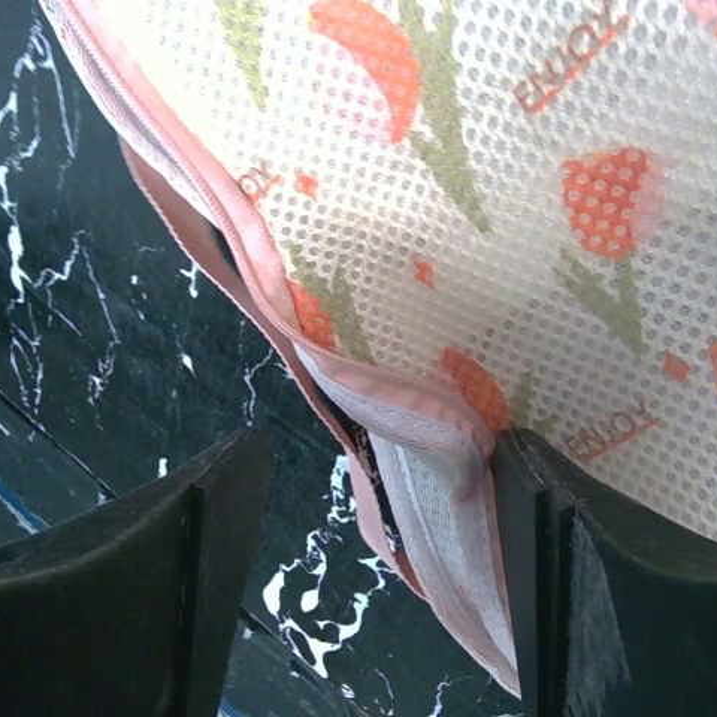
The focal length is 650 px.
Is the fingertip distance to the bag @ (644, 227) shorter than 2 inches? Nope.
